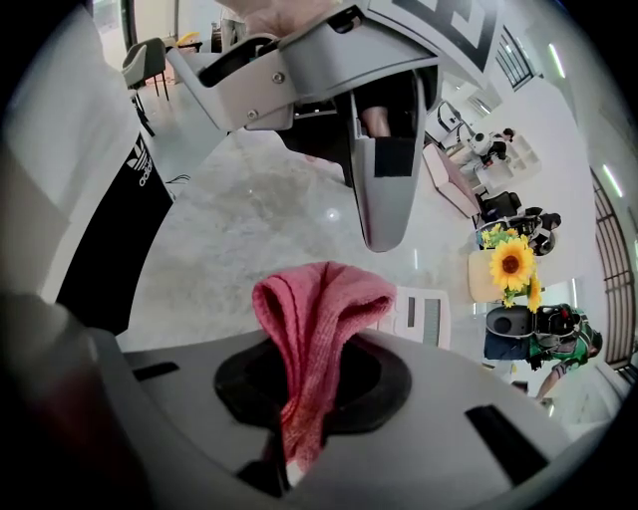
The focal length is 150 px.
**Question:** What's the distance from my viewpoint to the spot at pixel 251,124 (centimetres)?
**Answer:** Measured from the camera, the spot at pixel 251,124 is 6.6 cm away.

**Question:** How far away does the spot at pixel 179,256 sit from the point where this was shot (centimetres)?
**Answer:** The estimated depth of the spot at pixel 179,256 from the camera is 9.7 cm.

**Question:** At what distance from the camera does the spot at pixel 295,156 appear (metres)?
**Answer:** The spot at pixel 295,156 is at a depth of 0.166 m.

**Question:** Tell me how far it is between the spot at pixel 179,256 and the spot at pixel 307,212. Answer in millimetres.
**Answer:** Going straight from the spot at pixel 179,256 to the spot at pixel 307,212 covers 123 mm.

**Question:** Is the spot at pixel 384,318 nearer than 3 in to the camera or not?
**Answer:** nope

